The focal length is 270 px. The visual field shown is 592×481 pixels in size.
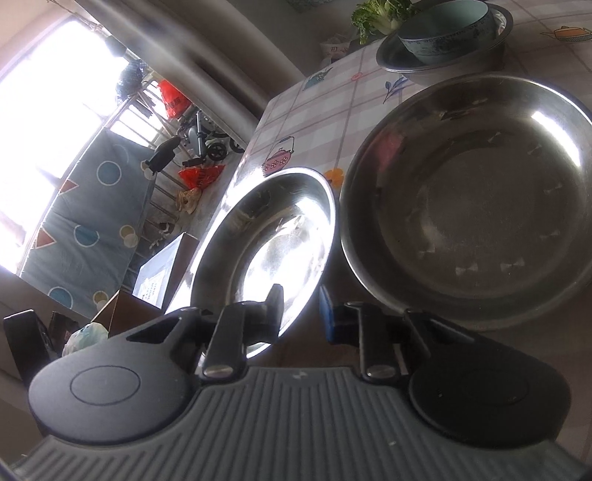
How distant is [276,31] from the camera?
1.446 meters

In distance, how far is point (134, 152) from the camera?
2026 mm

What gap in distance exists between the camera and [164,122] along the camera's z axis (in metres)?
2.197

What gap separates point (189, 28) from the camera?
1.193 meters

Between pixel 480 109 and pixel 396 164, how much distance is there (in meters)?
0.090

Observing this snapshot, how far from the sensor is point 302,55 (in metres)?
1.587

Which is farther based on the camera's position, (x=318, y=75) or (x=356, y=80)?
(x=318, y=75)

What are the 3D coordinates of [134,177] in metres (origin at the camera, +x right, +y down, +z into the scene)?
(-1.390, -0.398, 2.010)

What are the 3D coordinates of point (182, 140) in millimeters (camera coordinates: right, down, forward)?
(-939, -679, 2009)

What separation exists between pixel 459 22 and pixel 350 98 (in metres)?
0.191

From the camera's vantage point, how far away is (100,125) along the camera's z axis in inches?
72.70

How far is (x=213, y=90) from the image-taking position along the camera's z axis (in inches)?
54.53

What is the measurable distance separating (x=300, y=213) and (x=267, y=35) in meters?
1.619

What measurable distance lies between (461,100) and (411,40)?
9.5 cm

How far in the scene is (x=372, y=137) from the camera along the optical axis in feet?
0.719

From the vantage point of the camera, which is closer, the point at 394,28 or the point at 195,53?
the point at 394,28

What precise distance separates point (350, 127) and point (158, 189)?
2313 millimetres

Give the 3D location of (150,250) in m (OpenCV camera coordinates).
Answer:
(-1.230, 0.211, 2.054)

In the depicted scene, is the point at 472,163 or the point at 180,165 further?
the point at 180,165

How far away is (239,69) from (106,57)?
1.611 meters

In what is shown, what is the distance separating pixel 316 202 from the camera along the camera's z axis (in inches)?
8.77

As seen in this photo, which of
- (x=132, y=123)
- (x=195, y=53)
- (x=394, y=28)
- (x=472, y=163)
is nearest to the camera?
(x=472, y=163)

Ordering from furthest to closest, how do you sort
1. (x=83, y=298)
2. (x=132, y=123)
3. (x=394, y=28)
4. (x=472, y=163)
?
(x=132, y=123) → (x=83, y=298) → (x=394, y=28) → (x=472, y=163)
